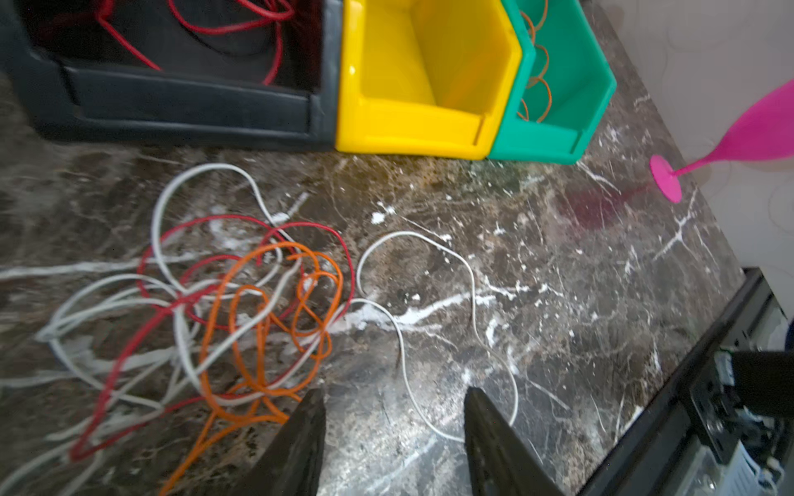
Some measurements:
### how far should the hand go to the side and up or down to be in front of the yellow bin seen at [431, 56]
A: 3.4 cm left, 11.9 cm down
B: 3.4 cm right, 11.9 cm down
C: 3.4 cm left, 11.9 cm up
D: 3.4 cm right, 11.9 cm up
D

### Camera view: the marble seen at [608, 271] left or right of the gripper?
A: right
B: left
A

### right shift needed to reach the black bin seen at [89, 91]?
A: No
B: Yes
A

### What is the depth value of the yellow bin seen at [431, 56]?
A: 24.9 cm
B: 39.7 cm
A

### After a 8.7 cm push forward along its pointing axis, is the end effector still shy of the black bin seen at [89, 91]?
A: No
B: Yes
A

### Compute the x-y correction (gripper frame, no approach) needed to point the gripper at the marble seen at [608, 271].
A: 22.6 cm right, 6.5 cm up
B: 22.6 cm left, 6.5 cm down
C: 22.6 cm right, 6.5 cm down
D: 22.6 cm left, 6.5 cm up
C

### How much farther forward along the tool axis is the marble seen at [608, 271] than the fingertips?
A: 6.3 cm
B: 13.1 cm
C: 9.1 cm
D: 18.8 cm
D

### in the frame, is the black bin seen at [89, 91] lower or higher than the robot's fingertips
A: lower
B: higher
B

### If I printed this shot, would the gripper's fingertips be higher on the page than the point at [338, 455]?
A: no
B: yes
B

